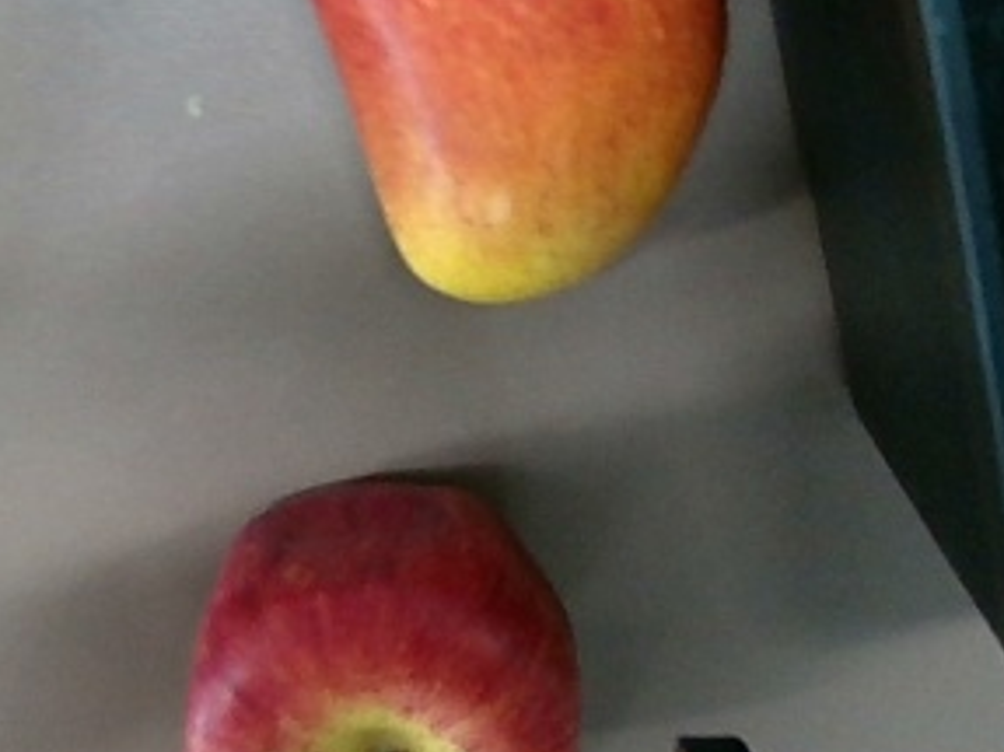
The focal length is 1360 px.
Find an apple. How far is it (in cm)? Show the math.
Position in the image: (383, 701)
Endpoints: (190, 711), (578, 711)
Span in the image = 578 - 190 = 388 px
Actual span ≈ 6.0 cm
Distance from the camera = focal length * actual span / span in the image = 1360 * 6.0 / 388 = 21.0 cm
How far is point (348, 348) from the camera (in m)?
0.252
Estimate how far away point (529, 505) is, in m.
0.258
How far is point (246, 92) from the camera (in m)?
0.242
